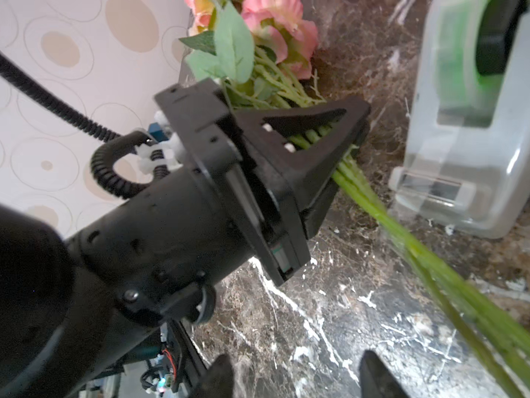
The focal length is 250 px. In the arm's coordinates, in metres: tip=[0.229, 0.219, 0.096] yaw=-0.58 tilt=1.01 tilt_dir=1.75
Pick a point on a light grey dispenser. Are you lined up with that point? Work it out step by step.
Light grey dispenser: at (482, 136)
Spot straight below the gripper: (403, 333)
Error right in the picture ≈ 0.056 m
Error up in the picture ≈ 0.087 m
Picture right, in the arm's axes = (cos(yaw), sin(yaw)) = (cos(-0.58), sin(-0.58)) = (0.836, -0.548)
Picture up, in the arm's axes = (-sin(yaw), cos(yaw)) = (0.548, 0.836)
Move = error right × picture right + error up × picture up = 0.056 × (0.836, -0.548) + 0.087 × (0.548, 0.836) = (0.094, 0.042) m
Target = tip + move = (0.229, 0.219) + (0.094, 0.042) = (0.323, 0.261) m
Distance to move = √(0.094² + 0.042²) = 0.103 m
Lined up (within 0.02 m)? 0.103 ≥ 0.02, so no
